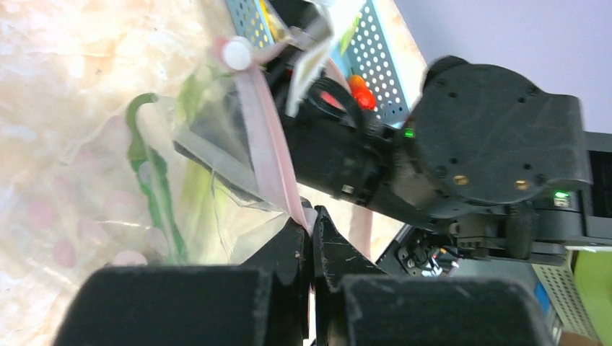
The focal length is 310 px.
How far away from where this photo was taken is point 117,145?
1.110 feet

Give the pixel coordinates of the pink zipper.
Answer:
(268, 138)

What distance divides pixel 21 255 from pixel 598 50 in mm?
846

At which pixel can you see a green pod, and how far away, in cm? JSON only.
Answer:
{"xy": [146, 169], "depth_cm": 33.9}

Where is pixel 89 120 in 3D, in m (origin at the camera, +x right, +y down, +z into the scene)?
(-0.239, -0.057, 0.334)

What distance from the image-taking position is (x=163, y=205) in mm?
337

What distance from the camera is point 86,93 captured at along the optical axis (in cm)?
33.5

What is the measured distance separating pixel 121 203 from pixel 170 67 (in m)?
0.176

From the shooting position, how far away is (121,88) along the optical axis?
0.354 metres

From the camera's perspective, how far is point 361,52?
52.2 centimetres

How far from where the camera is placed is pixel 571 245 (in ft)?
0.584

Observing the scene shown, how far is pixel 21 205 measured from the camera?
0.970 ft

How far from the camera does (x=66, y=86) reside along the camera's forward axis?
1.071 ft

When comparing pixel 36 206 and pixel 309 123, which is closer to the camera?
pixel 309 123

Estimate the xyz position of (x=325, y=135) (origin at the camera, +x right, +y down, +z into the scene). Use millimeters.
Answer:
(9, -23, 185)

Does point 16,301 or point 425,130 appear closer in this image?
point 425,130

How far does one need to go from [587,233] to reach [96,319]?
0.224 meters

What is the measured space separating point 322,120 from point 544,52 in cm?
60.9

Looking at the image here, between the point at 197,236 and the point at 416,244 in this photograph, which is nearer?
the point at 197,236
